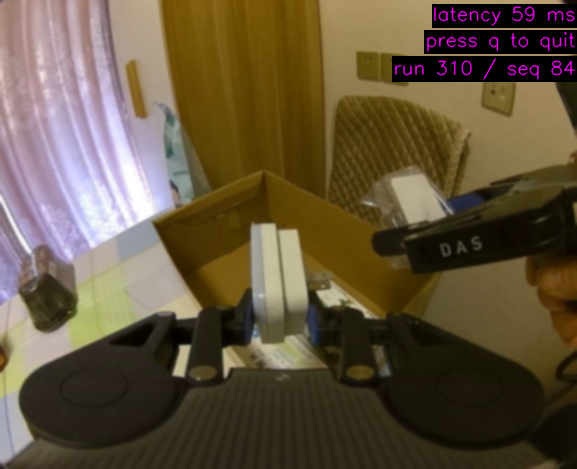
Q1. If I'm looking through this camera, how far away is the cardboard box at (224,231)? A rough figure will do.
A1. 463 mm.

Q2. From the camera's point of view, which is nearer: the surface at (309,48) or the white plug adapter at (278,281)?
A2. The white plug adapter at (278,281).

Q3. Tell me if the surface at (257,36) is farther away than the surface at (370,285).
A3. Yes.

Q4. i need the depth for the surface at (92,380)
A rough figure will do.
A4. 46 mm.

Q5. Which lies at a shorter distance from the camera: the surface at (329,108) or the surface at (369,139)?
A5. The surface at (369,139).

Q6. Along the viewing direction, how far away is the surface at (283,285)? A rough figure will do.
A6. 133 mm.

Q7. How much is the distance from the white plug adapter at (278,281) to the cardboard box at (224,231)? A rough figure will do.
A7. 349 mm.

